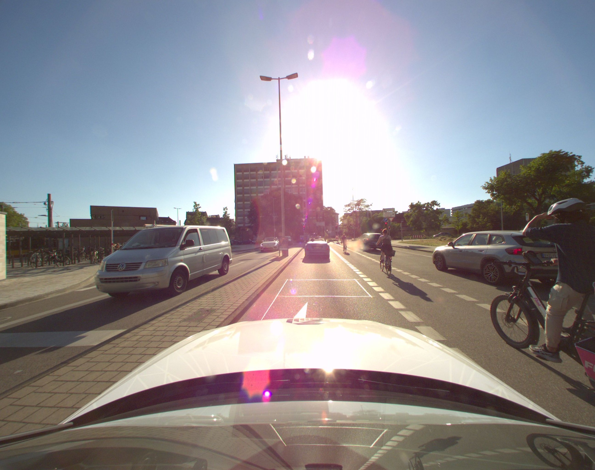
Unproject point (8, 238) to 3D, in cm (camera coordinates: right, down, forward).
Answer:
(-1281, 22, 972)

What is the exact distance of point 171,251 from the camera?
19.7 ft

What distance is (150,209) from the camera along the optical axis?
40763 millimetres

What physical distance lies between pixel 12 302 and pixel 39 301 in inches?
17.5

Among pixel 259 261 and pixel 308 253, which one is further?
pixel 308 253

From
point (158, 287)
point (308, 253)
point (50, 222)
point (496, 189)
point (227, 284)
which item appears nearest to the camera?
point (158, 287)

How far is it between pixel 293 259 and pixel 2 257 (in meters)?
12.7

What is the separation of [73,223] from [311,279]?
36.8m

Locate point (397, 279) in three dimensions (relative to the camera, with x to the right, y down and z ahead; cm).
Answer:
(317, 151, 736)

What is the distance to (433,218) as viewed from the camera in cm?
6986

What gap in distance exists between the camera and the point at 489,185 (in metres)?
32.7

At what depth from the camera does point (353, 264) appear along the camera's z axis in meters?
11.2

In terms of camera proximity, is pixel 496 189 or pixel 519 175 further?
pixel 496 189

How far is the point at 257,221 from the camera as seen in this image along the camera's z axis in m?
79.0

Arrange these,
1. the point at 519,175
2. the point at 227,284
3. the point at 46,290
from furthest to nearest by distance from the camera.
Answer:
the point at 519,175 > the point at 46,290 > the point at 227,284

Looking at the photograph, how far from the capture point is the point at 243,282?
6572mm

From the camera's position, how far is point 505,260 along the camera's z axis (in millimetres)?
2679

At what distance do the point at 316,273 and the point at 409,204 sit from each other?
2931 inches

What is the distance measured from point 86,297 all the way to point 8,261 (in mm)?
7597

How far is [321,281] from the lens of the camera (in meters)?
7.31

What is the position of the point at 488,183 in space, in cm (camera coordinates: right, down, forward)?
(2736, -731, 3253)

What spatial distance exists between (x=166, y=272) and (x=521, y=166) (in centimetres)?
4237
